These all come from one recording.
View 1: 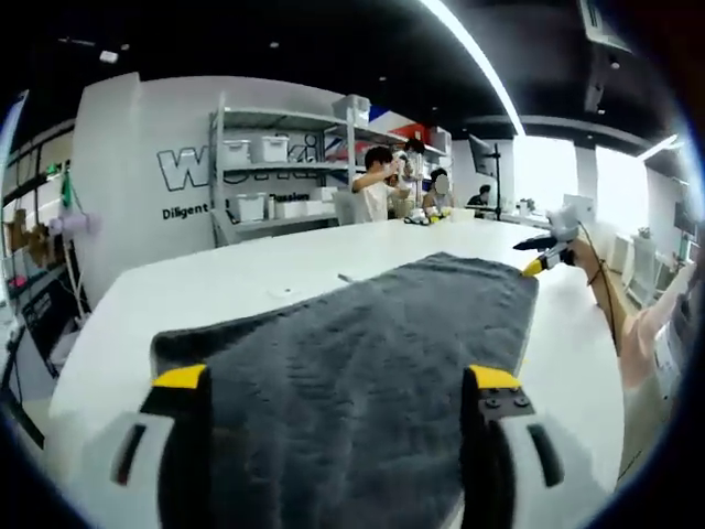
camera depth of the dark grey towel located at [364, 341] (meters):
0.271
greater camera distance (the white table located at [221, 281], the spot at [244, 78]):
spot at [244, 78]
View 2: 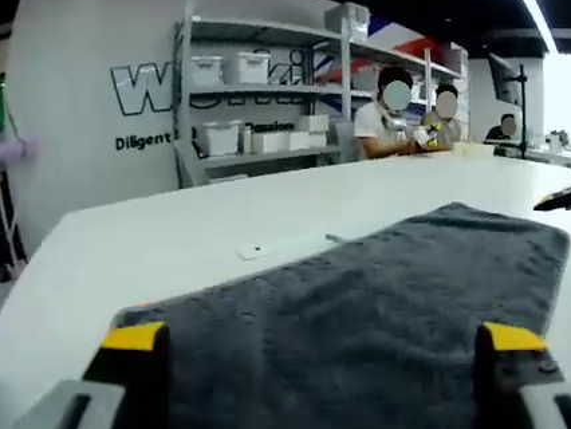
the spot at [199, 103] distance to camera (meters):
2.387
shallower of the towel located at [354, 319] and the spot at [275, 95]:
towel located at [354, 319]
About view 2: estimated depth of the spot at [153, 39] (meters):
1.981
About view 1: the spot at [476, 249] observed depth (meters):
0.705
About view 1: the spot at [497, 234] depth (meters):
1.002
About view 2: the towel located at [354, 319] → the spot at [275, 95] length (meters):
2.839
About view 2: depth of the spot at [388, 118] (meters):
1.661
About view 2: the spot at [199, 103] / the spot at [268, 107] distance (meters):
0.748
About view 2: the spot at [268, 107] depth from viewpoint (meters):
2.772
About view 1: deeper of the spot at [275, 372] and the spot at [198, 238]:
spot at [198, 238]
